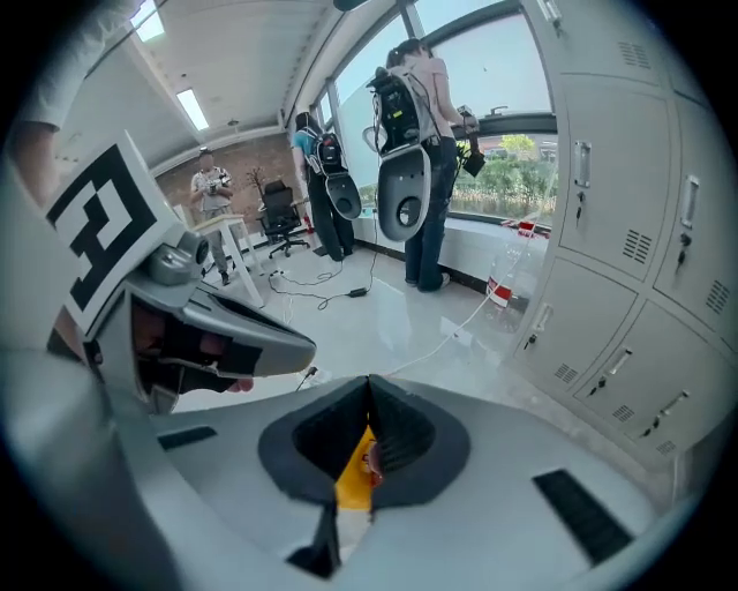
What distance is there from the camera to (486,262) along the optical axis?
35.57 inches

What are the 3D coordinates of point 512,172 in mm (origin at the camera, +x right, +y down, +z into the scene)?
(913, -768, 771)

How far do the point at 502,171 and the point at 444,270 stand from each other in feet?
2.629

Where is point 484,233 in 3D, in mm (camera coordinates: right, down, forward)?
(666, -345, 852)

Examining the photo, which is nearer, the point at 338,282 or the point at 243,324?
the point at 243,324

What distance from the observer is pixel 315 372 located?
0.693m

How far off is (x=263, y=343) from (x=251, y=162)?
4.792 metres

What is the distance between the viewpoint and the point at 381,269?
1521 mm

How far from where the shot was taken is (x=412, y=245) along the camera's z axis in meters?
1.080

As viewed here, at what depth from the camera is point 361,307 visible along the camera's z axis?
109.1 cm

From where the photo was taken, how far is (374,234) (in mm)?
1864

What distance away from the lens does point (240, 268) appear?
109.6cm

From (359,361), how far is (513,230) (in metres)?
0.893

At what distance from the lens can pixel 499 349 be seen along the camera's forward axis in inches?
25.81

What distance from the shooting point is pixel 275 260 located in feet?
7.930

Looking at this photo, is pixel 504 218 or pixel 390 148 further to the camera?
pixel 504 218

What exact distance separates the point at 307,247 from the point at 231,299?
2835mm

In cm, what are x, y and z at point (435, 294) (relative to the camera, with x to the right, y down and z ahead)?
(43.7, 0.4, 108.3)

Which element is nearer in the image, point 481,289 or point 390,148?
point 390,148

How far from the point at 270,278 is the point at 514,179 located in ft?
7.632

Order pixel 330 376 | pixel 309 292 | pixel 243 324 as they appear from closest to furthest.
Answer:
1. pixel 243 324
2. pixel 330 376
3. pixel 309 292

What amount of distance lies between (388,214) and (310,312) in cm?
77.8

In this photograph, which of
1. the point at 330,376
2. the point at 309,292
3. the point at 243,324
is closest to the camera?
the point at 243,324
